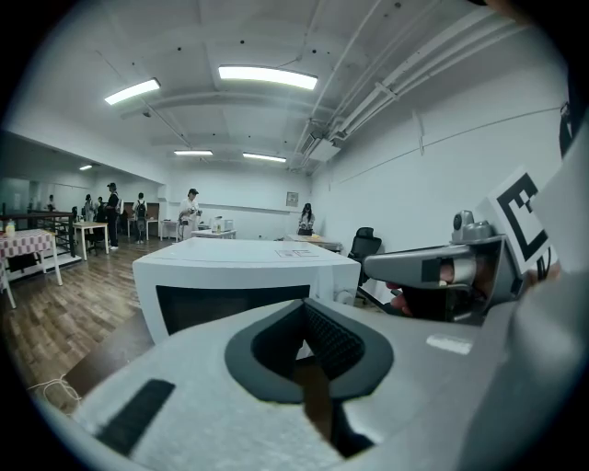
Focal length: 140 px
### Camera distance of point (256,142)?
approx. 362 centimeters

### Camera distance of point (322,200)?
approx. 420 centimeters

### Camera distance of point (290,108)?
approx. 220 centimeters

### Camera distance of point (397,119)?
approx. 146 centimeters

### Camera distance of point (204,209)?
approx. 451 centimeters

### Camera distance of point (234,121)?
approx. 270 centimeters

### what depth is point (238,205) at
approx. 480 centimeters

